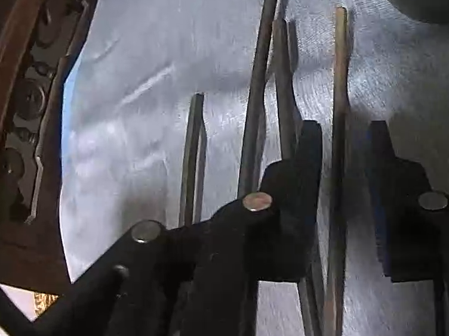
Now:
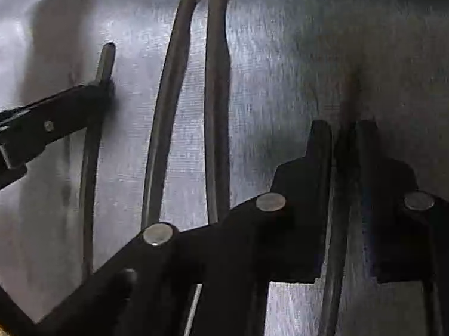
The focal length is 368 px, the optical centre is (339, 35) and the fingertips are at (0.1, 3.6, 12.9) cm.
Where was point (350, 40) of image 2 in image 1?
[403, 84]
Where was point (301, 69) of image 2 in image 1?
[363, 120]
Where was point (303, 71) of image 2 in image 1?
[365, 121]
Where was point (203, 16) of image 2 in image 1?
[273, 91]
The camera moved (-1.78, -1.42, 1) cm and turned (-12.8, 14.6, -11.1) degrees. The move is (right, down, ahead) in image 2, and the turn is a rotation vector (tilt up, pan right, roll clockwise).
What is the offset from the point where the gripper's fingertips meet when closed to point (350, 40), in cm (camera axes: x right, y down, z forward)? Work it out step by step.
In image 1: (403, 84)
Lens distortion: small
Without the rotation = (403, 84) rotated by (12.8, -14.6, 11.1) degrees = (306, 4)
Shift in x = 306 - 350 = -44 px
Pixels from centre = 306 - 339 = -33 px
Depth = (focal length × move right - pixels from centre × move ahead) / shift = (368 × (-1.78) - (-33) × 1) / (-44) = (-655.04 - (-33)) / (-44) = -622.04 / (-44) = 14.1 cm
Right of the camera = (x - centre x) × depth / focal length = (350 - 339) × 14.1 / 368 = 0.4 cm
Down from the camera = (y - centre y) × depth / focal length = (40 - 35) × 14.1 / 368 = 0.2 cm
From the fingertips = (right, down, depth) - fingertips = (0.4, 0.2, 14.1) - (0.1, 3.6, 12.9) = (0.3, -3.4, 1.2) cm
Between the fingers? no
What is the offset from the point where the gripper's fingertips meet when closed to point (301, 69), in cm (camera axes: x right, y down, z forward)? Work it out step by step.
In image 1: (363, 120)
Lens distortion: small
Without the rotation = (363, 120) rotated by (12.8, -14.6, 11.1) degrees = (260, 31)
Shift in x = 260 - 301 = -41 px
Pixels from centre = 260 - 339 = -79 px
Depth = (focal length × move right - pixels from centre × move ahead) / shift = (368 × (-1.78) - (-79) × 1) / (-41) = (-655.04 - (-79)) / (-41) = -576.04 / (-41) = 14.0 cm
Right of the camera = (x - centre x) × depth / focal length = (301 - 339) × 14.0 / 368 = -1.4 cm
Down from the camera = (y - centre y) × depth / focal length = (69 - 35) × 14.0 / 368 = 1.3 cm
From the fingertips = (right, down, depth) - fingertips = (-1.4, 1.3, 14.0) - (0.1, 3.6, 12.9) = (-1.5, -2.3, 1.1) cm
Between the fingers? no
